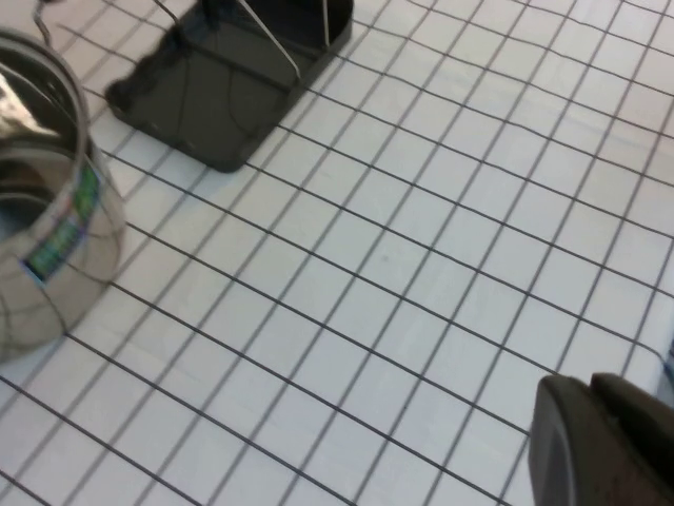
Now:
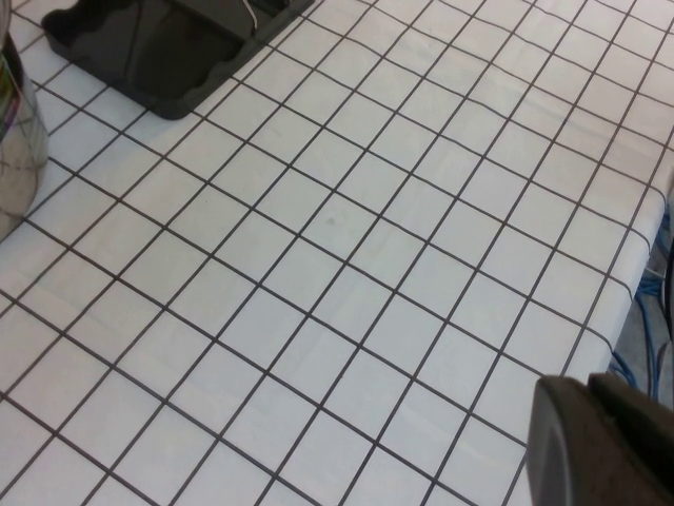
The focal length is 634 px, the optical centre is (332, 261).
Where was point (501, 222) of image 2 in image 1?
[549, 244]
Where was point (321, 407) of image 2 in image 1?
[390, 438]
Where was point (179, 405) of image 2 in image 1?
[262, 445]
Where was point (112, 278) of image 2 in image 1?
[192, 331]
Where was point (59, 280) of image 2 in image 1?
[147, 337]
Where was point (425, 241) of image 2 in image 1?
[476, 270]
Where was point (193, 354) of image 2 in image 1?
[270, 397]
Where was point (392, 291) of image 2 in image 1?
[447, 322]
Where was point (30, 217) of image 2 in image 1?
[115, 281]
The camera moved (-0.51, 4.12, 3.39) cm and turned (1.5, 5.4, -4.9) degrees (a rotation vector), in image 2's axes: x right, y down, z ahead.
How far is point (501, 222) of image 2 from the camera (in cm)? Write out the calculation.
In image 1: (549, 244)
Lens distortion: small
With the camera's turn undone = (549, 244) rotated by (-1.5, -5.4, 4.9) degrees = (484, 276)
Parallax in y = 276 - 222 = 54 px
Pixels from centre = 276 - 261 = 15 px
Depth = (focal length * move down - pixels from centre * move ahead) / parallax = (634 * 4.12 - 15 * 3.39) / 54 = (2612.08 - 50.85) / 54 = 2561.23 / 54 = 47.4 cm
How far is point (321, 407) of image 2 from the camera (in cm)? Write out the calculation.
In image 1: (390, 438)
Lens distortion: small
With the camera's turn undone = (390, 438) rotated by (-1.5, -5.4, 4.9) degrees = (314, 457)
Parallax in y = 457 - 407 = 50 px
Pixels from centre = 457 - 261 = 196 px
Depth = (focal length * move down - pixels from centre * move ahead) / parallax = (634 * 4.12 - 196 * 3.39) / 50 = (2612.08 - 664.44) / 50 = 1947.64 / 50 = 39.0 cm
